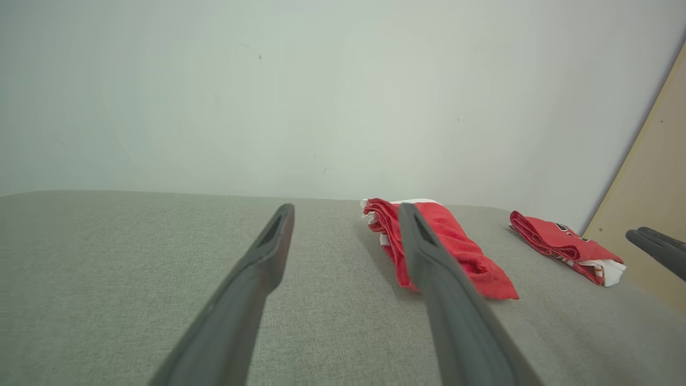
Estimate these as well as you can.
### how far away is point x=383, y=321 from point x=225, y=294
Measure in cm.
Around 21.7 cm

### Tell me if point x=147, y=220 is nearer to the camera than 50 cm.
Yes

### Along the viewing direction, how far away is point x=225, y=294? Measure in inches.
Around 2.6 in

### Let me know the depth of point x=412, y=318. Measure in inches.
Around 10.2 in

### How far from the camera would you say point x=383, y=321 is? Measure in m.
Around 0.250 m

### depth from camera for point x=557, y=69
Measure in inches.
Around 29.8 in

